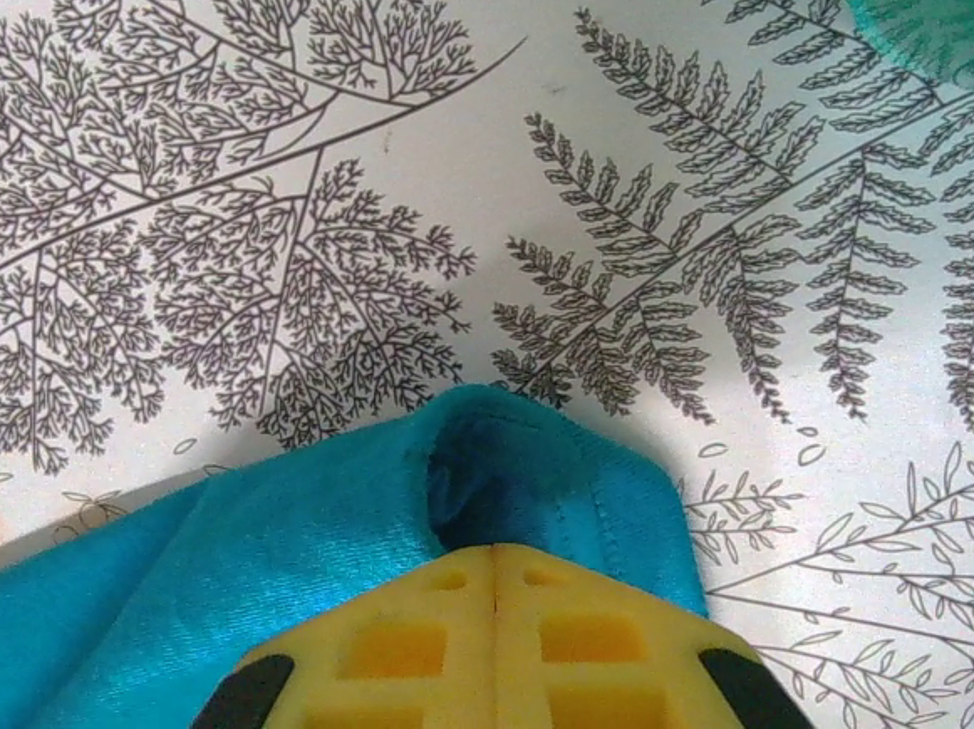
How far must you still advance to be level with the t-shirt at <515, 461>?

About 22 millimeters.

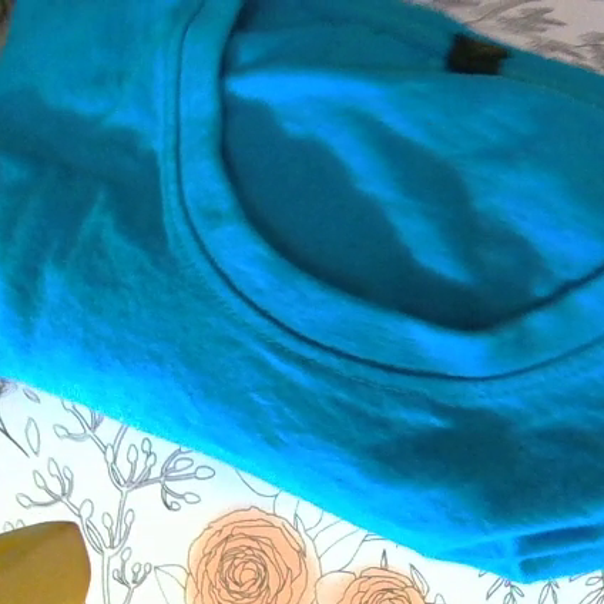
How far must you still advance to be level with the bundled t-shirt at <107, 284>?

About 71 millimeters.

